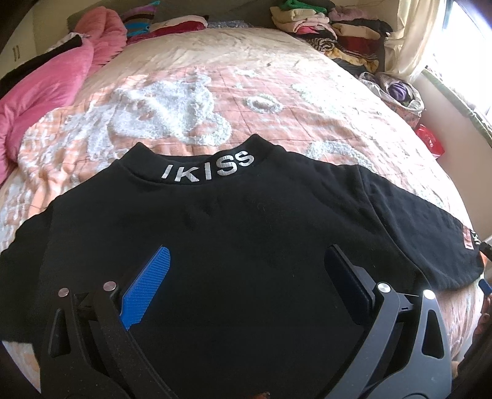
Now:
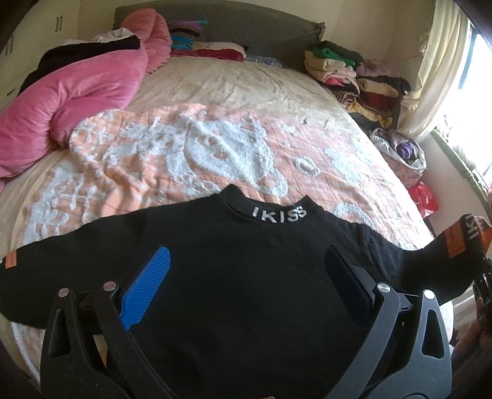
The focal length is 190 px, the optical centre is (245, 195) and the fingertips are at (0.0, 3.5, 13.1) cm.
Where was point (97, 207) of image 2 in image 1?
[28, 210]
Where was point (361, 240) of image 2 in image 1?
[357, 190]
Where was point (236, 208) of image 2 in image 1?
[140, 173]
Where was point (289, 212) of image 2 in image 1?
[218, 162]
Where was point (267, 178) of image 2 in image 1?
[201, 125]
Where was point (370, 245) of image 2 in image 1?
[373, 196]
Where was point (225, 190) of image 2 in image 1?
[129, 152]
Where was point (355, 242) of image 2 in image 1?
[348, 194]
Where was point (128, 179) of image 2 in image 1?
[49, 173]
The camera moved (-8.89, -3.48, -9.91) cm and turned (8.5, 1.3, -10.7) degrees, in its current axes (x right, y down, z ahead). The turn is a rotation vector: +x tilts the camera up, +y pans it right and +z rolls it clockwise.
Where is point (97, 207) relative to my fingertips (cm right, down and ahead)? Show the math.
Match in image 1: (28, 210)
Lens distortion: too large to triangulate
Estimated depth ~ 21.8 cm
Right of the camera ~ -22.0 cm
Down from the camera ~ 1.7 cm
Offset = (right, down, depth) - fingertips = (-22.0, 1.7, 21.8) - (0.0, 3.5, 13.1) = (-22.0, -1.8, 8.7) cm
Between the fingers? no
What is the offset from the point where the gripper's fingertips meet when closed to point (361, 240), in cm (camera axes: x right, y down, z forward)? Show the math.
Match in image 1: (357, 190)
Lens distortion: too large to triangulate
Estimated depth ~ 27.1 cm
Right of the camera ~ 19.6 cm
Down from the camera ~ 7.5 cm
Offset = (right, down, depth) - fingertips = (19.6, 7.5, 27.1) - (0.0, 3.5, 13.1) = (19.6, 4.0, 14.0) cm
Between the fingers? no
